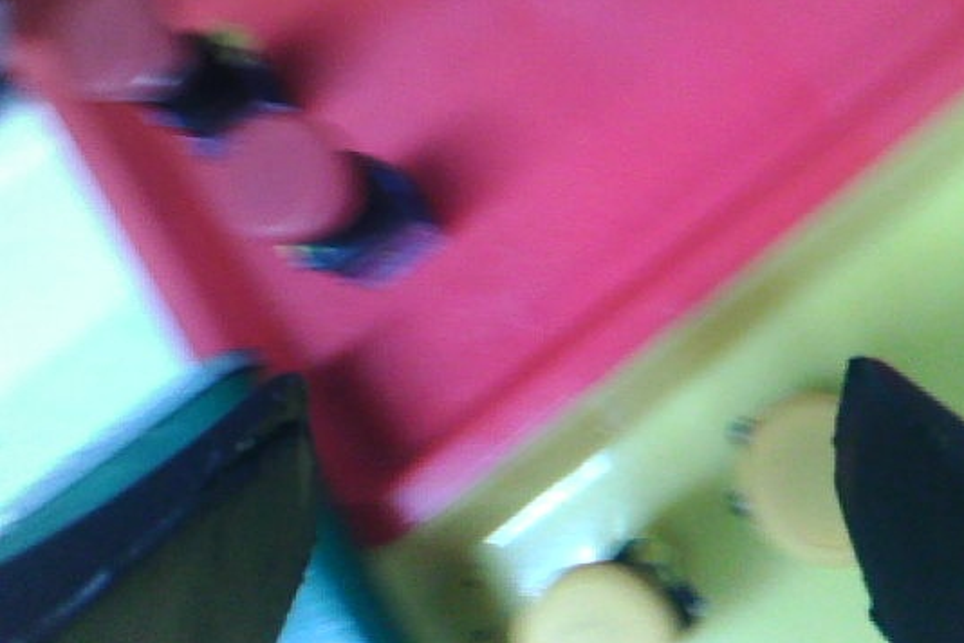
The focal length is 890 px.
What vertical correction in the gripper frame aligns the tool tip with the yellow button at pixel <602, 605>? 9.1 centimeters down
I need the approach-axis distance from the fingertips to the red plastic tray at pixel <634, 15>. ~22.3 centimeters
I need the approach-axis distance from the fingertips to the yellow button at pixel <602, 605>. ~6.2 centimeters
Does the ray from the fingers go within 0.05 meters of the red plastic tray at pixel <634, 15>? yes
